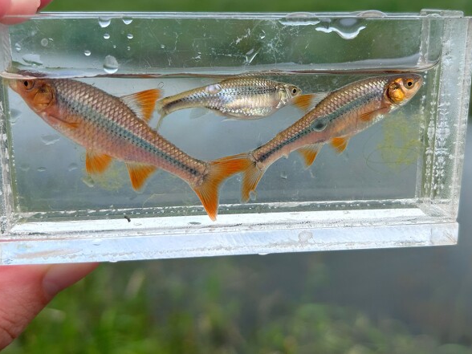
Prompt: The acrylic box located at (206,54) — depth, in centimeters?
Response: ~14.5 cm

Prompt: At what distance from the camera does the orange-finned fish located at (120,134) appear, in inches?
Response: ~5.8 in

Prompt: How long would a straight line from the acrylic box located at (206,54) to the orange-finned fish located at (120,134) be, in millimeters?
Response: ~28 mm

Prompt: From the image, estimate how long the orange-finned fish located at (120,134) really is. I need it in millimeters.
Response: ~55 mm

